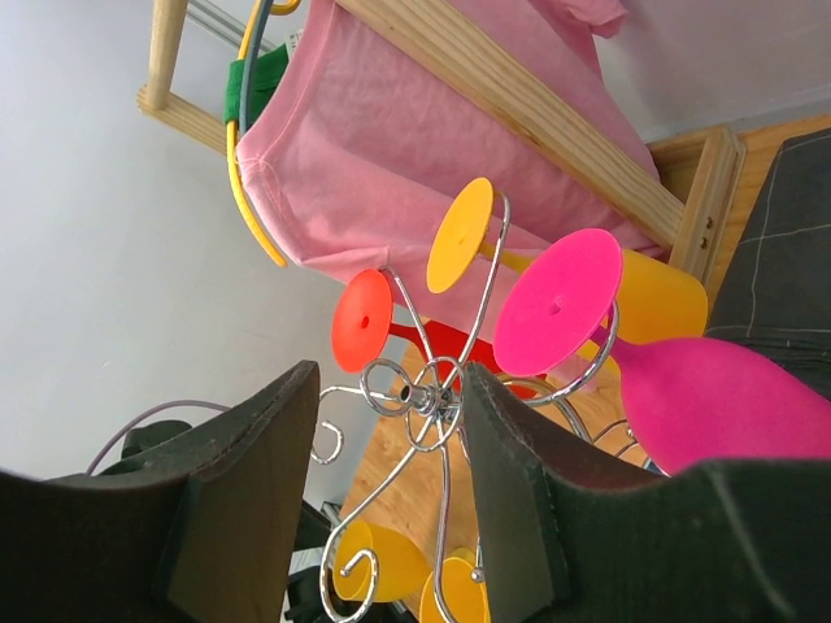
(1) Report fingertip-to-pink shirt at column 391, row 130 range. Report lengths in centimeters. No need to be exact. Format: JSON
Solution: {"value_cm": 29}
